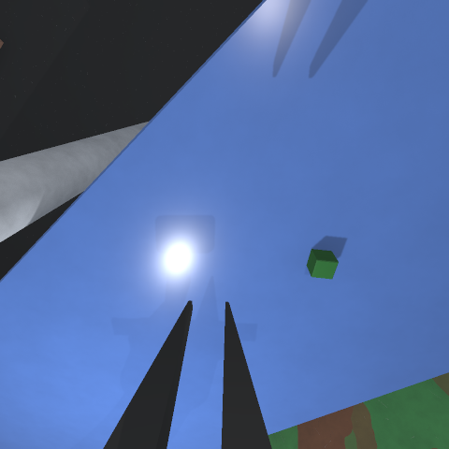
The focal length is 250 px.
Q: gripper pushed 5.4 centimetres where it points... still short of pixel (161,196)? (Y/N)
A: Y.
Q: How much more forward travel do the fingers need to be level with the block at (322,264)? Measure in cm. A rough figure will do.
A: The block at (322,264) is 10 centimetres ahead.
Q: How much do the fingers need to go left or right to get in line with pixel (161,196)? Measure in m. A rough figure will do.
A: Just about 0.06 metres left.
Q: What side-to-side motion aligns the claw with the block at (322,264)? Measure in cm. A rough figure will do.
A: 11 centimetres right to line up with the block at (322,264).
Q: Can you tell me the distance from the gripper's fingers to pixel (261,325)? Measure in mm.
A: About 208 millimetres straight-line.
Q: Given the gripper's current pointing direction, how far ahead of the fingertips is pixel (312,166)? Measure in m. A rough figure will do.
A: About 0.12 metres along the axis.
